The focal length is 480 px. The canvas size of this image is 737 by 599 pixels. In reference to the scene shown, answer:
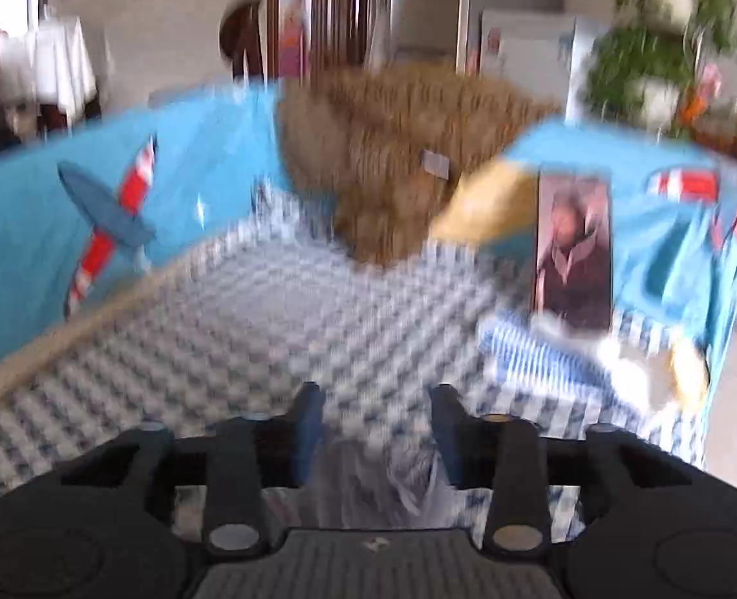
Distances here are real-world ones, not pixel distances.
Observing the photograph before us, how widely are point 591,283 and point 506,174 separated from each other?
14.5cm

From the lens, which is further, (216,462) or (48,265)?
(48,265)

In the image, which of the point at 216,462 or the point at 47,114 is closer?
the point at 216,462

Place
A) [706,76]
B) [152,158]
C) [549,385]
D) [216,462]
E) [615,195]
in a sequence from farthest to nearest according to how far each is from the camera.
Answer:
1. [706,76]
2. [152,158]
3. [615,195]
4. [549,385]
5. [216,462]

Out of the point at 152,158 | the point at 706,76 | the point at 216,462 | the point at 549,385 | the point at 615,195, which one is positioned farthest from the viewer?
the point at 706,76

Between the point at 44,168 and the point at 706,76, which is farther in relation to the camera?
the point at 706,76

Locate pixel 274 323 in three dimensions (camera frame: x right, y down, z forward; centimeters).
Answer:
(-8.5, 2.2, 43.2)

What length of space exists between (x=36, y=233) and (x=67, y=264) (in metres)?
0.046

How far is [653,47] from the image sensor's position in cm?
107.3

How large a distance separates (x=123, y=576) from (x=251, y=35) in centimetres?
206.5

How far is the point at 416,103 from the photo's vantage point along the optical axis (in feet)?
1.543

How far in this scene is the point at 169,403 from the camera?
341 millimetres

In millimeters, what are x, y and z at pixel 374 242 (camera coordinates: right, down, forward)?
(6, -60, 507)

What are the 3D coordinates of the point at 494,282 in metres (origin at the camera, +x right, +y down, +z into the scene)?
(0.129, -0.017, 0.481)

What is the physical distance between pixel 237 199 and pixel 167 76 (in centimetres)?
299.5

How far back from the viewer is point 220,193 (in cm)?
55.8

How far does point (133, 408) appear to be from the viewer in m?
0.333

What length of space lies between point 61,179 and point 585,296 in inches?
20.20

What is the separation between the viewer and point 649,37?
1072 mm

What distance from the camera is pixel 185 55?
2900 mm

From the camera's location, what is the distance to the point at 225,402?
34.8 centimetres

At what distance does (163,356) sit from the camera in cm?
38.6

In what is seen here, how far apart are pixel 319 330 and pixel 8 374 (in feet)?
0.956
